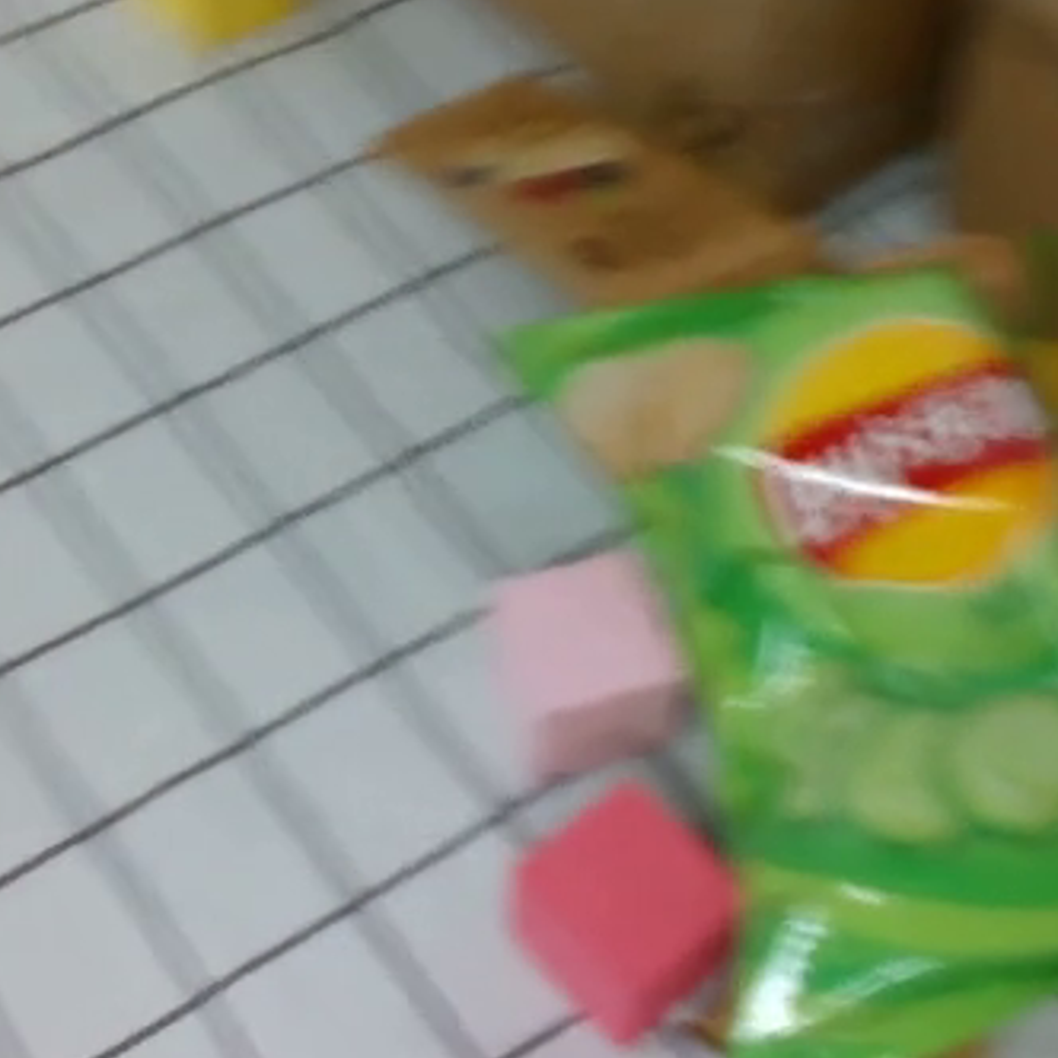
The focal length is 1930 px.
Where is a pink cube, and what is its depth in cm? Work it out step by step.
Position in the image: (584, 661)
Endpoints: (557, 565), (617, 759)
Size in the image = sqrt((617 - 557)^2 + (759 - 565)^2) = 203 px
True size ≈ 4.7 cm
Distance = focal length * true size / size in the image = 1930 * 4.7 / 203 = 44.7 cm
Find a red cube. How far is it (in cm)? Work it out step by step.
Position in the image: (626, 909)
Endpoints: (551, 833), (702, 984)
Size in the image = sqrt((702 - 551)^2 + (984 - 833)^2) = 214 px
True size ≈ 4.5 cm
Distance = focal length * true size / size in the image = 1930 * 4.5 / 214 = 40.6 cm
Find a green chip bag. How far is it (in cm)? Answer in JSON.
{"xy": [944, 648], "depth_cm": 38.3}
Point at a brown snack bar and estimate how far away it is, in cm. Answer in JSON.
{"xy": [578, 170], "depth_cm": 52.1}
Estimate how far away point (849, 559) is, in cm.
39.6
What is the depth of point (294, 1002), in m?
0.422
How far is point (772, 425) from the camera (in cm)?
41.1
